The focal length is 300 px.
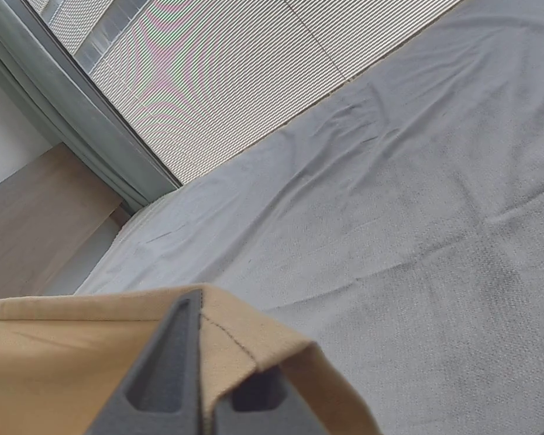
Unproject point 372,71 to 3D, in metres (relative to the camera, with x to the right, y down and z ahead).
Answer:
(0.283, -0.368, 0.738)

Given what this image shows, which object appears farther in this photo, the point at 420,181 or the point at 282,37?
the point at 282,37

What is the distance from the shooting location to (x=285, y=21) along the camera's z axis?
0.86m

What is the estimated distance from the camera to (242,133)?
110.4cm

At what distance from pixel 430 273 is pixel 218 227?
46.2 centimetres

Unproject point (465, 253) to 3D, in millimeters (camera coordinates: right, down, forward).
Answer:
(174, 39, 264)

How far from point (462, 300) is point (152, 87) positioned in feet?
3.84

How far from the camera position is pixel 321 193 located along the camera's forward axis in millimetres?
496

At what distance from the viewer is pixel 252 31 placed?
0.88m

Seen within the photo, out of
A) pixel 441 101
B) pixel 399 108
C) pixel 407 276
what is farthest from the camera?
pixel 399 108

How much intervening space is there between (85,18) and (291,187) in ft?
3.65

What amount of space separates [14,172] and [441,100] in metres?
1.33

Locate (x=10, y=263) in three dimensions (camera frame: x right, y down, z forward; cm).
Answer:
(-84.6, 21.0, 79.5)

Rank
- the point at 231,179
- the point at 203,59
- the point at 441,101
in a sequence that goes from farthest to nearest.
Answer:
the point at 203,59 → the point at 231,179 → the point at 441,101

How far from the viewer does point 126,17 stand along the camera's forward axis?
2.887 feet

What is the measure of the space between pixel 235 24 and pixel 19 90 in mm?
993

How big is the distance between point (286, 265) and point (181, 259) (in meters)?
0.31

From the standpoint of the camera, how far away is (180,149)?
118.3 centimetres

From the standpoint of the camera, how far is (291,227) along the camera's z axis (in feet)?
1.58

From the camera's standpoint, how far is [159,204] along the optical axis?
3.732ft

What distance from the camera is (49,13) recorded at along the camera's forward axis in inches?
34.48

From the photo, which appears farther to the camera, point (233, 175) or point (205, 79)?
point (205, 79)

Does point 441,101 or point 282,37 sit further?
point 282,37
